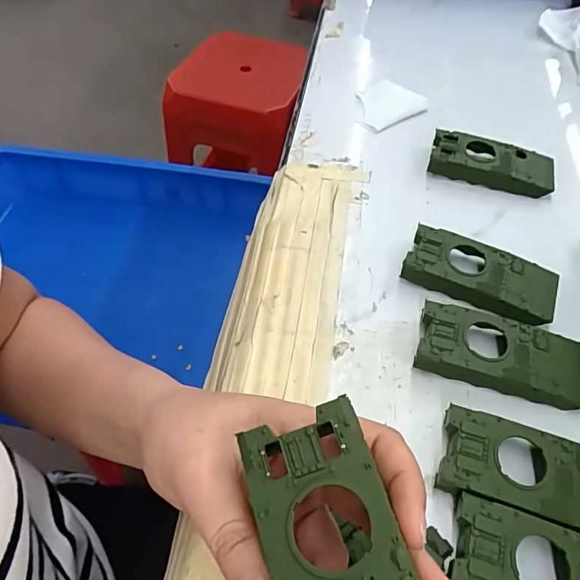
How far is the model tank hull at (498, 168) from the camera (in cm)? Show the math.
Edge pixels: (431, 150), (554, 180)
True size ~ 11.1 cm
Size in the image = sqrt((554 - 431)**2 + (180 - 150)**2) = 127 px
Focal length ~ 460 px
Depth = focal length * true size / size in the image = 460 * 11.1 / 127 = 40.2 cm
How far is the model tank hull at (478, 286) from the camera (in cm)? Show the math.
Edge pixels: (407, 253), (555, 307)
True size ~ 11.3 cm
Size in the image = sqrt((555 - 407)**2 + (307 - 253)**2) = 158 px
Depth = focal length * true size / size in the image = 460 * 11.3 / 158 = 32.9 cm
